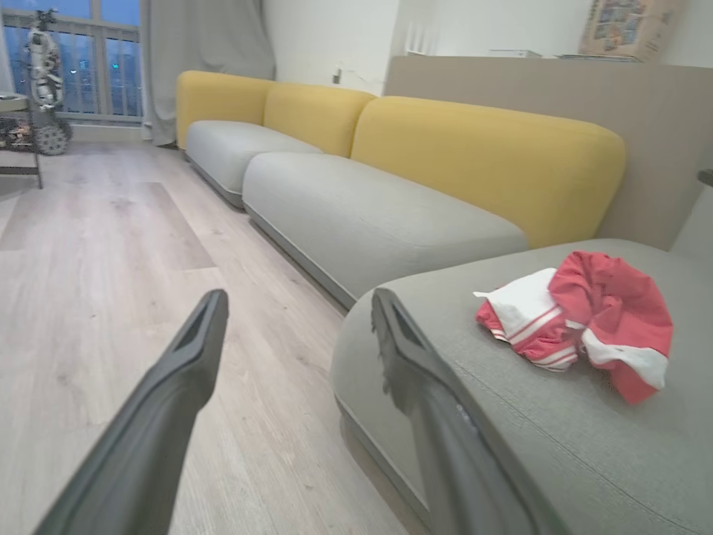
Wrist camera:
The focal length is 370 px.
Quick one: the clothing at (x=579, y=323) or the spot at pixel (x=571, y=200), which is farther out from the camera?
spot at pixel (x=571, y=200)

Is the seat at (x=579, y=445) nearer to the point the photo was taken from than the spot at pixel (x=483, y=240)?
Yes

Give me the range from the camera to the spot at pixel (x=59, y=218). (Unit: feet)
4.7

Pick the farther one: the spot at pixel (x=500, y=47) or the spot at pixel (x=284, y=259).
spot at pixel (x=500, y=47)

Give me the range from the camera to the spot at pixel (x=658, y=41). (Unit: feet)
4.4

